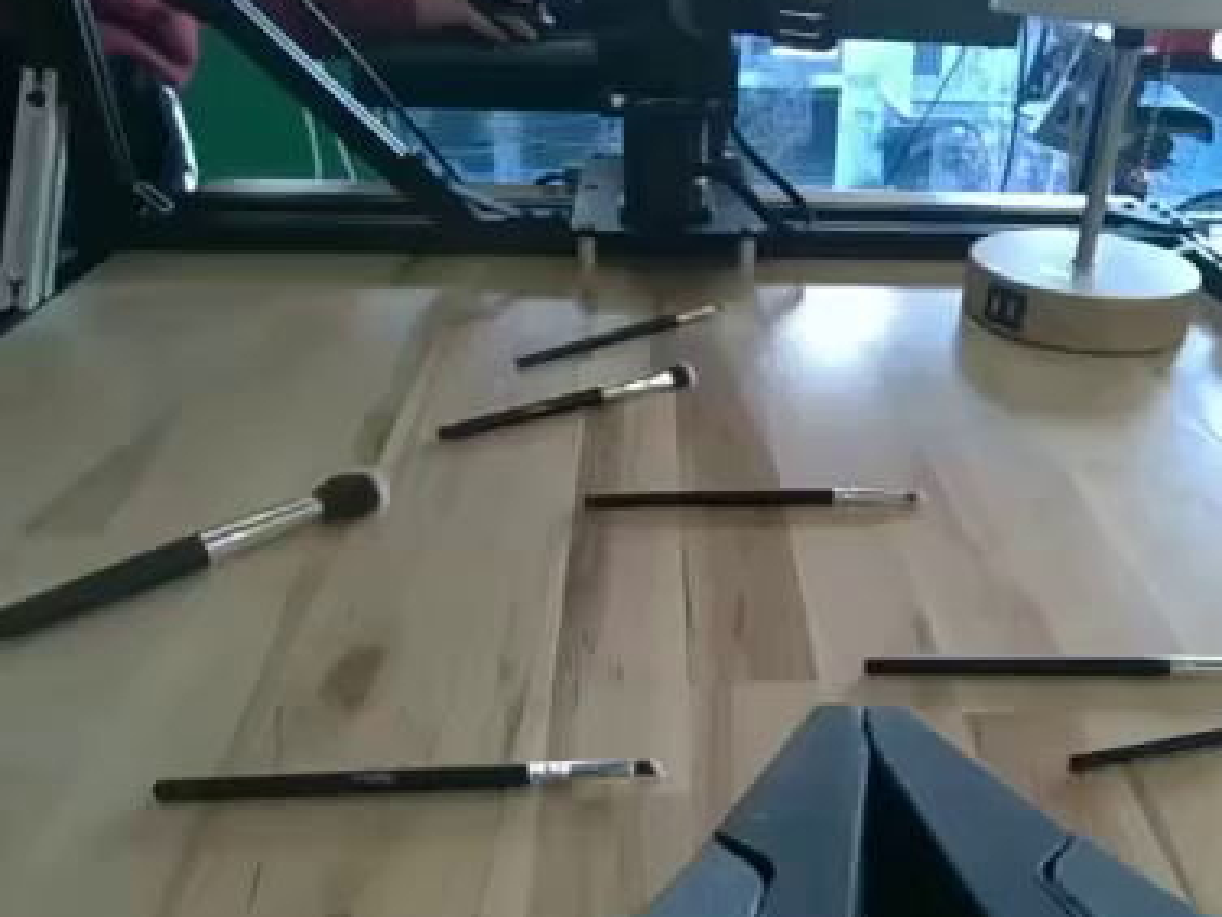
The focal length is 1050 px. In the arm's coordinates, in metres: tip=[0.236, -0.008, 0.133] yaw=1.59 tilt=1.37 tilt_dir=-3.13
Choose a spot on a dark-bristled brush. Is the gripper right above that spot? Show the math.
Dark-bristled brush: at (346, 499)
Where the gripper would land: below the picture
Error right in the picture ≈ -0.179 m
Error up in the picture ≈ 0.286 m
Picture right, in the arm's axes = (cos(yaw), sin(yaw)) = (cos(1.59), sin(1.59)) = (-0.019, 1.000)
Picture up, in the arm's axes = (-sin(yaw), cos(yaw)) = (-1.000, -0.019)
Move = error right × picture right + error up × picture up = -0.179 × (-0.019, 1.000) + 0.286 × (-1.000, -0.019) = (-0.283, -0.184) m
Target = tip + move = (0.236, -0.008) + (-0.283, -0.184) = (-0.047, -0.192) m
Distance to move = √((-0.283)² + (-0.184)²) = 0.338 m
Lined up (within 0.02 m)? 0.338 ≥ 0.02, so no
